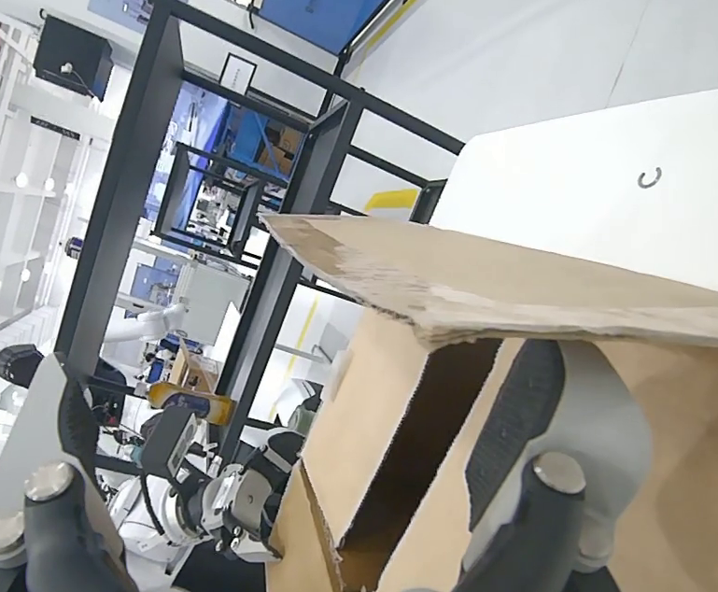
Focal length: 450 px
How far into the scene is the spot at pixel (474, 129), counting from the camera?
Approximately 1880 millimeters.
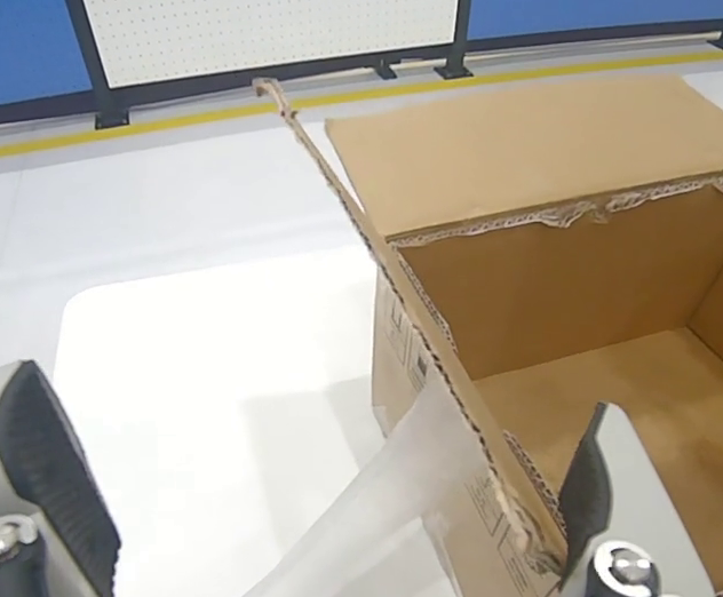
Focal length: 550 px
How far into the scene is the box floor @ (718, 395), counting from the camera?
Approximately 438 millimeters.
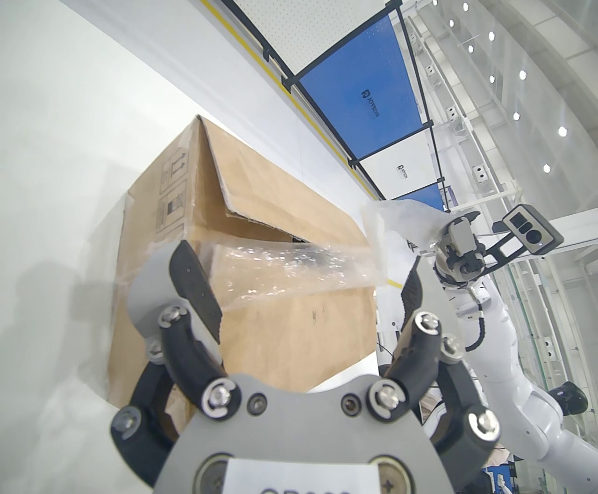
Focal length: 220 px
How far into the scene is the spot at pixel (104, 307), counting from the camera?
Approximately 225 millimeters.
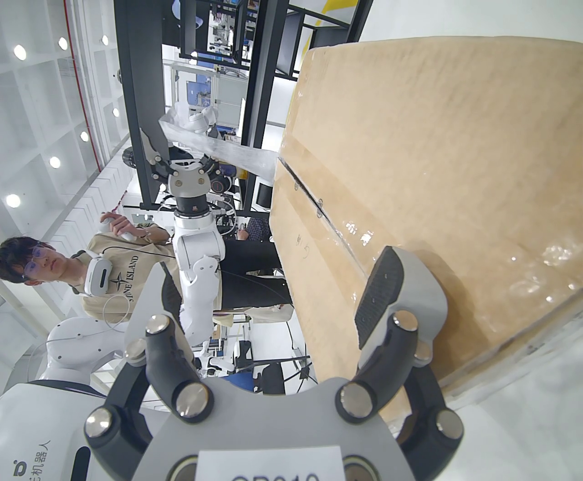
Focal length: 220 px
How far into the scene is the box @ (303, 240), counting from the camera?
Approximately 229 millimeters.
